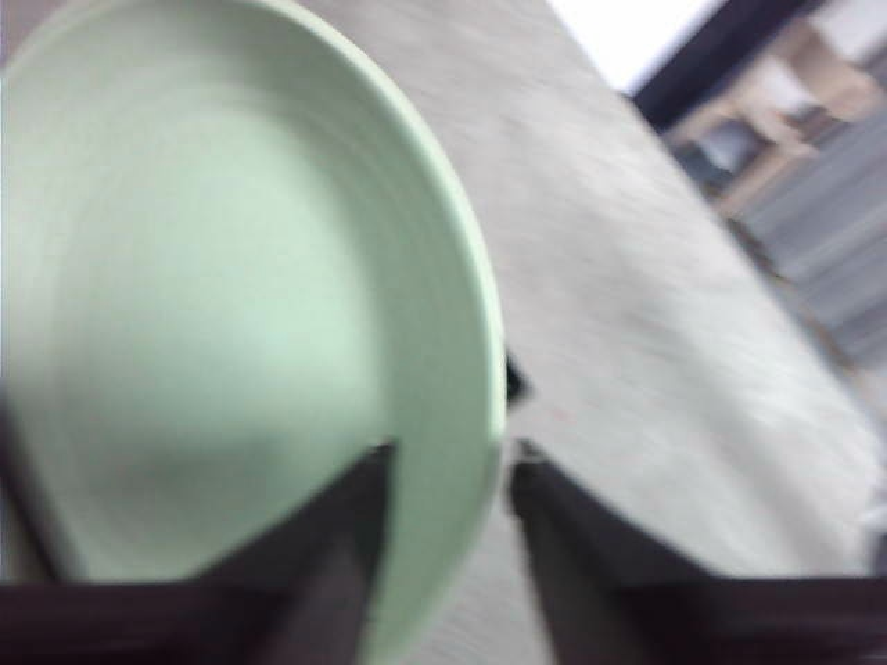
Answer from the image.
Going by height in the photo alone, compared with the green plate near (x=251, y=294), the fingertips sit lower.
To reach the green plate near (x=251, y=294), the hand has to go left.
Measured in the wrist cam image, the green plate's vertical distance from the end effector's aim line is 2.1 centimeters up.
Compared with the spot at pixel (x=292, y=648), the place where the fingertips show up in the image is higher.
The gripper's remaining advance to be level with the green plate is 5.1 centimeters.
